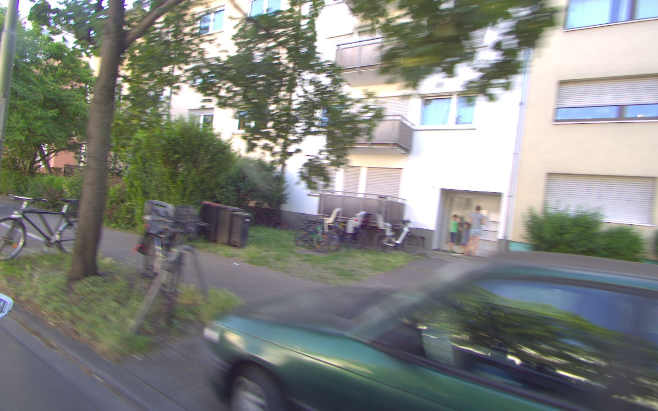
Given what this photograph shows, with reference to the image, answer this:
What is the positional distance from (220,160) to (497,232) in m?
9.75

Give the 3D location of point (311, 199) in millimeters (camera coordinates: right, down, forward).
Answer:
(-863, -645, 15174)

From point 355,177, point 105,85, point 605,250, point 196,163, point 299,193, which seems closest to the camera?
point 105,85

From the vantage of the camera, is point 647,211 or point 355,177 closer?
point 647,211

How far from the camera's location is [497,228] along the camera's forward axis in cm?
1222

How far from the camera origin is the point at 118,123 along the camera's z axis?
6595 millimetres

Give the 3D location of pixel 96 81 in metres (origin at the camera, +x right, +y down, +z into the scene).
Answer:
(-3.16, -1.73, 4.56)

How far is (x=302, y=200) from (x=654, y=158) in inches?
467

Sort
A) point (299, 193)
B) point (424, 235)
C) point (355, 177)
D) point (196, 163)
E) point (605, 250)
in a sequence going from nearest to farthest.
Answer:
point (196, 163), point (605, 250), point (424, 235), point (355, 177), point (299, 193)

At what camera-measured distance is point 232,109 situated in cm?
492

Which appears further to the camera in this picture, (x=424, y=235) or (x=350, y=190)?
(x=350, y=190)

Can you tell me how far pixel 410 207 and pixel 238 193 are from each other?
279 inches

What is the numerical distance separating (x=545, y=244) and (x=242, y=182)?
422 inches

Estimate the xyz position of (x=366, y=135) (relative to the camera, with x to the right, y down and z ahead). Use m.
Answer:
(0.66, -1.41, 6.23)

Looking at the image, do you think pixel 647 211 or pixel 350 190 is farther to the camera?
pixel 350 190

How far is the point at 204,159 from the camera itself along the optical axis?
876 centimetres

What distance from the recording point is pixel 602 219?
9.79 m

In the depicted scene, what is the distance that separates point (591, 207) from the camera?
10.0 metres

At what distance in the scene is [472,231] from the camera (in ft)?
38.9

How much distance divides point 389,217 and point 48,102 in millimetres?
15937

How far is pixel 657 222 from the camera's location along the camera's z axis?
9.11 metres

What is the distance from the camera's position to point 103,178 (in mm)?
4680

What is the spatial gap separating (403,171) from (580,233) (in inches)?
233
